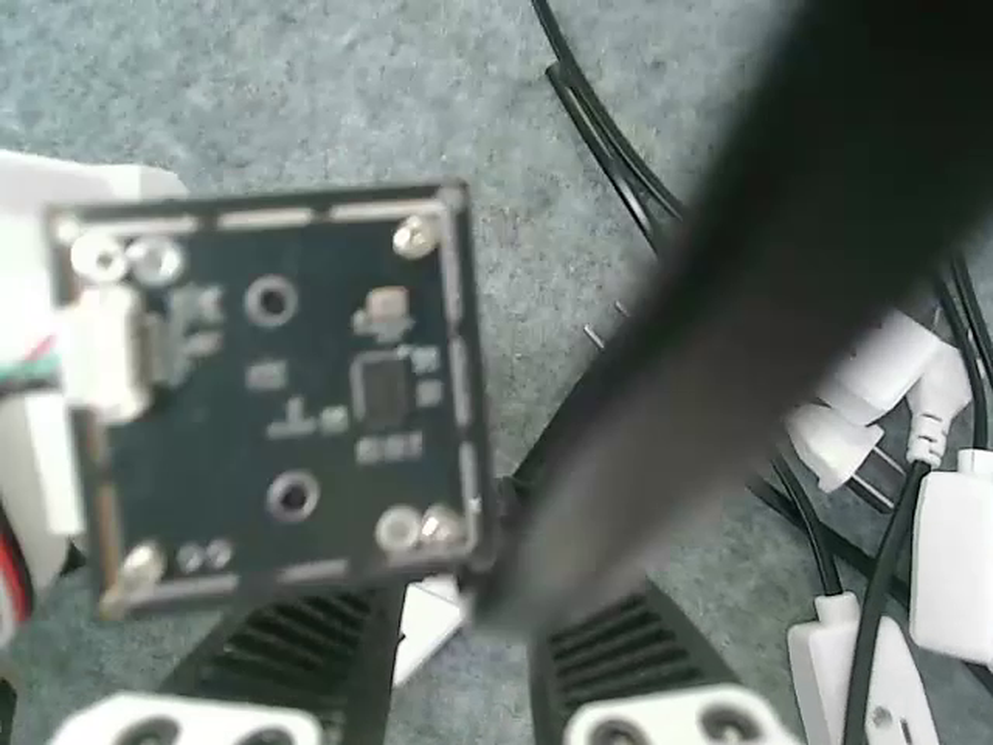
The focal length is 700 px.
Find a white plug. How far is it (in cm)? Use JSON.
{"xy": [953, 528], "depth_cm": 19.8}
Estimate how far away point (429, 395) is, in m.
0.070
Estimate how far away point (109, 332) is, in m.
0.062
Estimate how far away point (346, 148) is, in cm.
23.3
